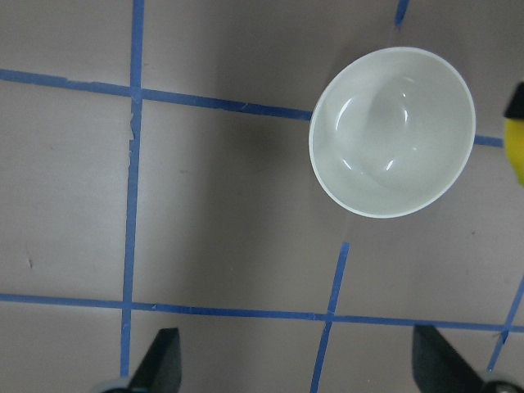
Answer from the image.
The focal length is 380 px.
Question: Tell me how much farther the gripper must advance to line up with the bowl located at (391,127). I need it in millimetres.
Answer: 252 mm

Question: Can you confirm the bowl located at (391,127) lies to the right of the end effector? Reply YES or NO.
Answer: YES

